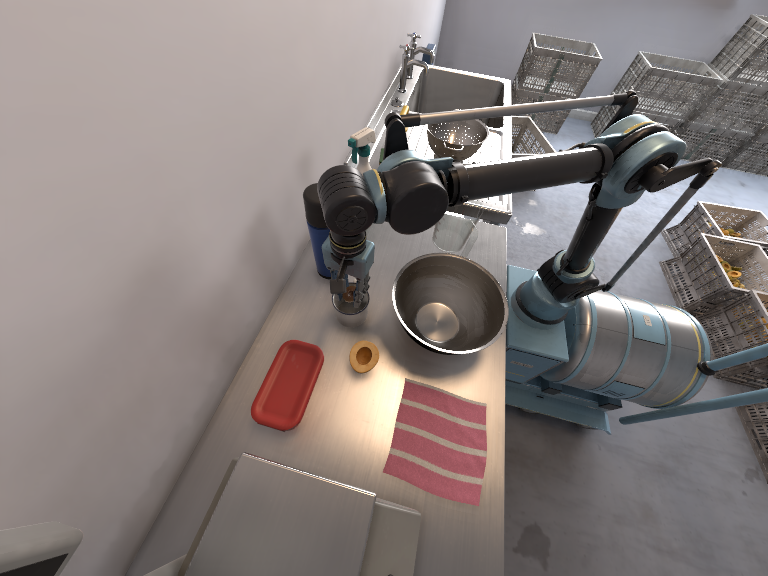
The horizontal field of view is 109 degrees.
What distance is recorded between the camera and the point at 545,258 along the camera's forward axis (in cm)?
209.0

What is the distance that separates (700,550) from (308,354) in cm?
195.5

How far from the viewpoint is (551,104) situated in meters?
0.46

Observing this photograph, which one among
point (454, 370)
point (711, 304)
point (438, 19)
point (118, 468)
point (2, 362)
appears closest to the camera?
point (2, 362)

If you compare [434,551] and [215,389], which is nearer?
[434,551]

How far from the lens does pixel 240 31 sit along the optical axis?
0.40 metres

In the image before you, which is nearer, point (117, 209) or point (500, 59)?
point (117, 209)

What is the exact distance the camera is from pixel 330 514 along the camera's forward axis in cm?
41.4

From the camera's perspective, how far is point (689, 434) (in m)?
1.47

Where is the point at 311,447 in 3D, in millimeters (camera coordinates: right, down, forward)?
(-144, 317, 548)

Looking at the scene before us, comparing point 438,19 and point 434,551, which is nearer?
point 434,551

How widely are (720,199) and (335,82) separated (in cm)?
391.1

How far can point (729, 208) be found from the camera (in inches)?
81.97

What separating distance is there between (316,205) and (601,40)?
4.02m

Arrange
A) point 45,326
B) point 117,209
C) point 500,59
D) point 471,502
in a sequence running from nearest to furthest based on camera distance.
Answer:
point 45,326
point 117,209
point 471,502
point 500,59

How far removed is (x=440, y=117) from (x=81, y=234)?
459mm

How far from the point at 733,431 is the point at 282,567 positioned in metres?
2.36

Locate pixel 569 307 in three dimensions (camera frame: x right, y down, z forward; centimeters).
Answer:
(64.3, 6.8, 95.7)

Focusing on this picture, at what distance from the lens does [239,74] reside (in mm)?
416

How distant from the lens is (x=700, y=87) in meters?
2.66

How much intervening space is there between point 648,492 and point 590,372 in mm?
869

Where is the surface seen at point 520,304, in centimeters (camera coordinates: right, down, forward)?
(52.4, 6.3, 106.0)

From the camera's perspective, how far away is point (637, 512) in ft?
4.17
